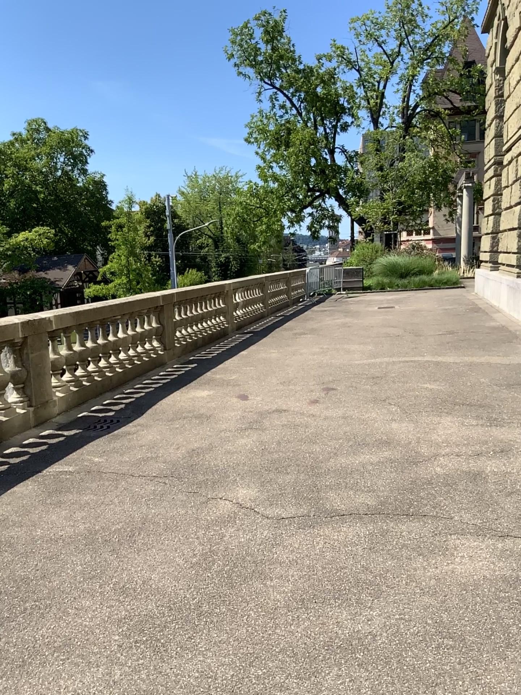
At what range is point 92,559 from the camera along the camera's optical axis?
2967 millimetres

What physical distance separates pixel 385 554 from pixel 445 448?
1.59 m

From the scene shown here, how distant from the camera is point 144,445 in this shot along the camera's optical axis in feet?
16.3

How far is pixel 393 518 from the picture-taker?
3195mm

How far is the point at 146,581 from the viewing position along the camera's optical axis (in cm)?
274

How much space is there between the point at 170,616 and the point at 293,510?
111 centimetres

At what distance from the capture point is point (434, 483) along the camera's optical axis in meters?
3.62

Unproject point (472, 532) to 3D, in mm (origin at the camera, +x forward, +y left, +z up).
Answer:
(2984, -1100, -993)

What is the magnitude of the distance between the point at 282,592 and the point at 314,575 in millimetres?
194

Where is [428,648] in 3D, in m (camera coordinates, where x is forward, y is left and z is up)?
(2.15, -0.63, -1.15)

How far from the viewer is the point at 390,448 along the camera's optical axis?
14.2 ft

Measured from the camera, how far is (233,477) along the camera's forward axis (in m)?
3.98

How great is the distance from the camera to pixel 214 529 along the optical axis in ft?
10.5

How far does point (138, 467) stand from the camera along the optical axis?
433 centimetres

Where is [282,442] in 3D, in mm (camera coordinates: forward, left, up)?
(4707, -186, -836)

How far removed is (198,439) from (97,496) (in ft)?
4.40

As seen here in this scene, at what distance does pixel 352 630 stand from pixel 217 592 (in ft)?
2.13
